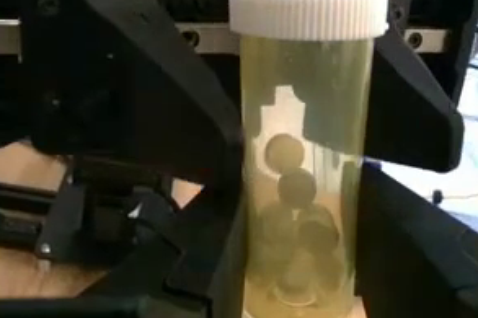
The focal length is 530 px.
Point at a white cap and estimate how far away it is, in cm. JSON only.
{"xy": [289, 12], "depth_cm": 8.4}
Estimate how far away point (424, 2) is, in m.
0.169
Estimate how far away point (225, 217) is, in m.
0.081
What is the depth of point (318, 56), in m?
0.086
